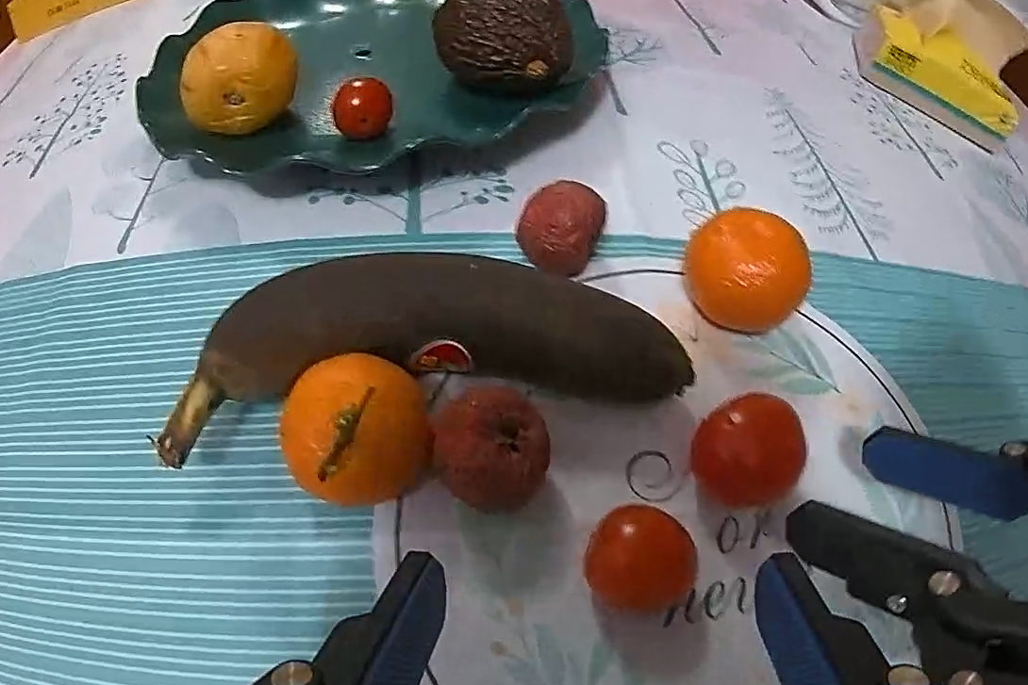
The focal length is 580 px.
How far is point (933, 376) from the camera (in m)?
0.219
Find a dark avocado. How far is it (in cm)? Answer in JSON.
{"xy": [502, 28], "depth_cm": 19.6}
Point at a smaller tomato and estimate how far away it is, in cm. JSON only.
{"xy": [639, 556], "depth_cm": 13.6}
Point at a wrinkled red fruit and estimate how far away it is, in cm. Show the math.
Pixel: (490, 448)
Endpoints: (487, 381), (495, 511)
Size in the image = sqrt((495 - 487)^2 + (511 - 381)^2) = 130 px
Actual size: about 3.3 cm
Distance = focal length * actual size / size in the image = 580 * 3.3 / 130 = 14.7 cm
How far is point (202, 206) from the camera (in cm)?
18.3
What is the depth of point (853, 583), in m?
0.122
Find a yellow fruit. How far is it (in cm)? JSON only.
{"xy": [237, 78], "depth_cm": 16.6}
